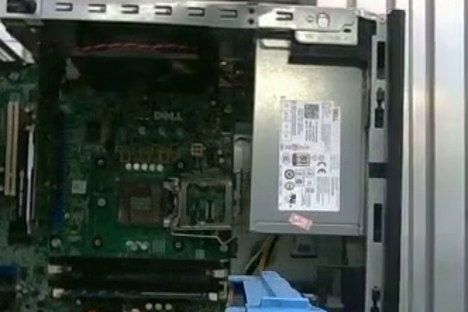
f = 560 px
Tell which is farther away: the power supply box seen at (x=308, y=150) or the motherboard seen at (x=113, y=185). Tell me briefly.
Farther: the motherboard

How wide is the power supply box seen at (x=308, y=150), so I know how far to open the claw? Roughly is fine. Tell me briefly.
Probably around 0.08 metres.

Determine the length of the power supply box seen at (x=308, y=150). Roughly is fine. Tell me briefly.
Around 0.12 metres long.

